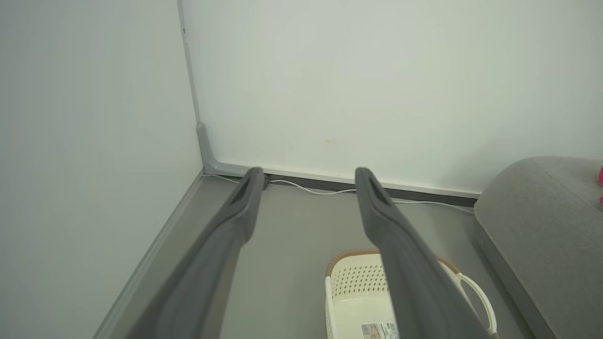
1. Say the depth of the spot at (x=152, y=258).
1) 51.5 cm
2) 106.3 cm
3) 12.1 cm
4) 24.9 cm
1)
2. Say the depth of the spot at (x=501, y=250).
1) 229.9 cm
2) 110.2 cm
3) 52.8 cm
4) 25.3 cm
3)
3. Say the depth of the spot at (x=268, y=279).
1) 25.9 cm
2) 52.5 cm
2)
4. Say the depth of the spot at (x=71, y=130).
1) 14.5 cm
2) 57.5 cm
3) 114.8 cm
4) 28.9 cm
4)
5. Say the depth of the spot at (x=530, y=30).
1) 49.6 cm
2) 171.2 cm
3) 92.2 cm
1)
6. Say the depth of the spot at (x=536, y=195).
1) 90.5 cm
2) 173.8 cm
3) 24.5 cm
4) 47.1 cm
4)
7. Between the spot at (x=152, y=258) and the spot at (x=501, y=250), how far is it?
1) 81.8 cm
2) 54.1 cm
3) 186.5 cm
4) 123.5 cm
1)
